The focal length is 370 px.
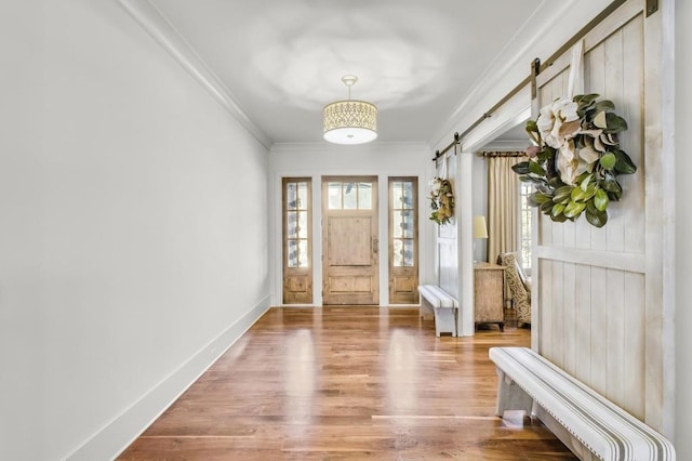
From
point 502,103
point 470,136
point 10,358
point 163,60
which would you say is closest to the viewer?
point 10,358

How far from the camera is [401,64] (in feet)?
10.1

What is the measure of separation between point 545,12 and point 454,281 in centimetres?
296

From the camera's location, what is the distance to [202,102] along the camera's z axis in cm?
324

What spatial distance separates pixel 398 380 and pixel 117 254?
225cm

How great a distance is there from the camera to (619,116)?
1.67 metres

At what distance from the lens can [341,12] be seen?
2.34 m

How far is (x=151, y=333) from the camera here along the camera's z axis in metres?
2.39

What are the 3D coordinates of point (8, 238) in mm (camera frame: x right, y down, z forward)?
(-1305, 31, 1415)

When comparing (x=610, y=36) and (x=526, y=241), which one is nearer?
(x=610, y=36)

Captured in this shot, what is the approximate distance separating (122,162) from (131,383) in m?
1.29

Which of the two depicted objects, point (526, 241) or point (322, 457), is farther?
point (526, 241)

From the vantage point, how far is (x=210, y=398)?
2699 mm

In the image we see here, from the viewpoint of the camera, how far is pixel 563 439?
208 cm

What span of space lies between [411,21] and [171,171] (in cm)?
199

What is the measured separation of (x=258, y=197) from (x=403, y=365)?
316 centimetres

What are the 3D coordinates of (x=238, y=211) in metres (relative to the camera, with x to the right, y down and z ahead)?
(-1.27, -0.22, 4.32)

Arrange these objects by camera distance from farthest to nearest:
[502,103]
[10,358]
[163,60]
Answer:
[502,103], [163,60], [10,358]

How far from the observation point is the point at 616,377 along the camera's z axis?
68.3 inches

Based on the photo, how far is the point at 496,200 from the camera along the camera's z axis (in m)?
5.81

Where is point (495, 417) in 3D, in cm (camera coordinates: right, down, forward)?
(99, 124, 243)

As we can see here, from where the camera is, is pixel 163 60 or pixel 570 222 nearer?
pixel 570 222

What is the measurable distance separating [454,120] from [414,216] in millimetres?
1977
